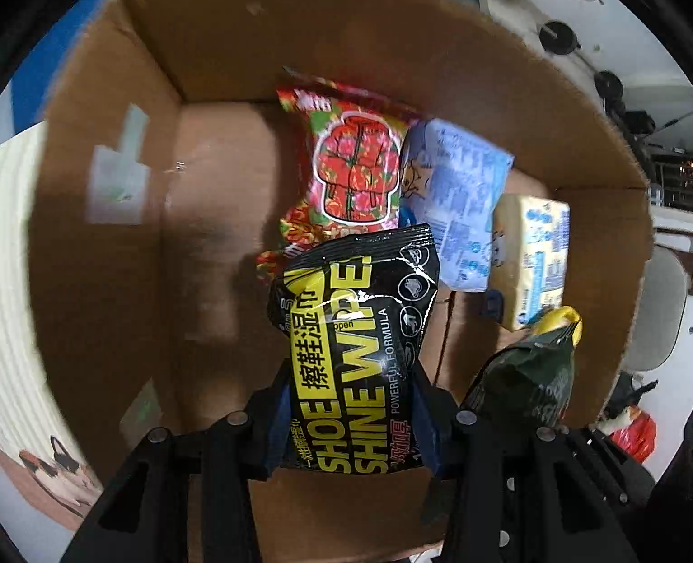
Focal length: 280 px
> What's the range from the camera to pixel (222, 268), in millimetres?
Depth: 145 millimetres.
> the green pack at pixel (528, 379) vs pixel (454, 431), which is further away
The green pack at pixel (528, 379) is deeper.
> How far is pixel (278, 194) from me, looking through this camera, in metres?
It's 0.145 metres away.
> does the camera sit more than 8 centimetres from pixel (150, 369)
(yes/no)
yes
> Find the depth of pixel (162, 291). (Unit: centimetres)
About 12.7 centimetres from the camera.
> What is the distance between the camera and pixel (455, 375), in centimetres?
It's 20.9 centimetres away.
